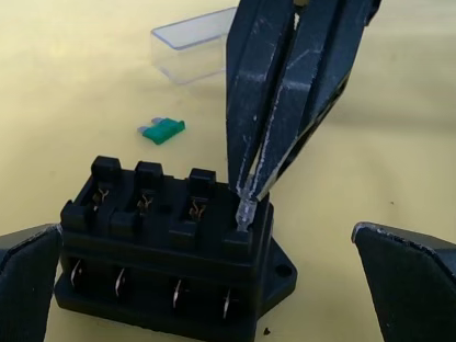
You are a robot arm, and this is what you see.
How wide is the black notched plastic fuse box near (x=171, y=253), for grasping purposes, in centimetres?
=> 5.1
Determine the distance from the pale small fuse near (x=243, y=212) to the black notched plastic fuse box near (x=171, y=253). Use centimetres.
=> 2.3
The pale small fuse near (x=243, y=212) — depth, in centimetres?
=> 11.9
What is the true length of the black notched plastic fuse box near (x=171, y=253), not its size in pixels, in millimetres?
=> 76
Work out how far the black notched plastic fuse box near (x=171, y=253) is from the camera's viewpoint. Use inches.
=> 4.8
